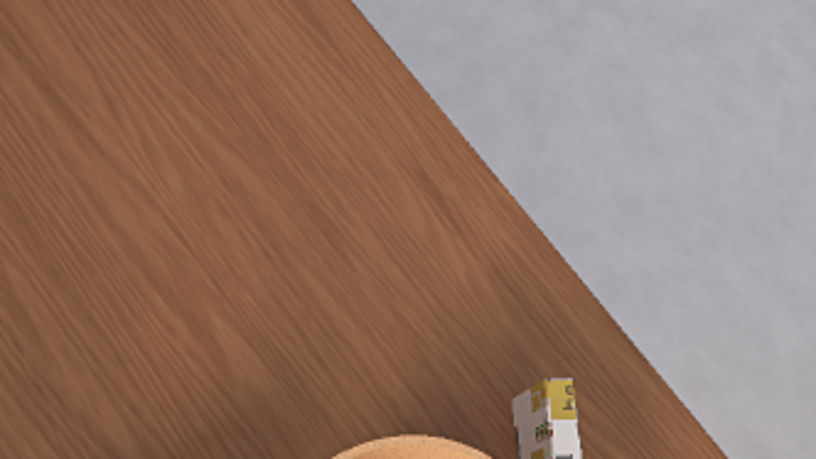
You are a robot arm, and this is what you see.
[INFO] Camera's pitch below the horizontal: 64 degrees
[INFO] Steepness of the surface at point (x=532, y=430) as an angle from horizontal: 90 degrees
